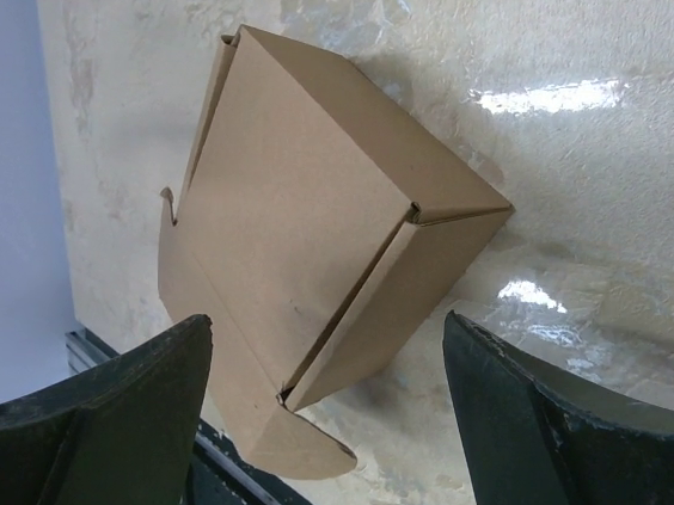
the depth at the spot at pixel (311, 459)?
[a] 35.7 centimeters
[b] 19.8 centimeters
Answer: [b] 19.8 centimeters
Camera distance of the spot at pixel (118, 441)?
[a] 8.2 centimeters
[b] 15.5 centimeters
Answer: [a] 8.2 centimeters
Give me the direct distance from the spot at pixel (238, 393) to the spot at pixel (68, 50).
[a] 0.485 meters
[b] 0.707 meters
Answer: [a] 0.485 meters
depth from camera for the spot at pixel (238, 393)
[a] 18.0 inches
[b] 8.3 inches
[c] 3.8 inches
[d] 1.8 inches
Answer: [b] 8.3 inches
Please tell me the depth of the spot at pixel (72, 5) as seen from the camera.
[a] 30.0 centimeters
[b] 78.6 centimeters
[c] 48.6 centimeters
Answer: [c] 48.6 centimeters
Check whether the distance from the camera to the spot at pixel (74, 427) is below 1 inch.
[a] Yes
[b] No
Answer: [b] No
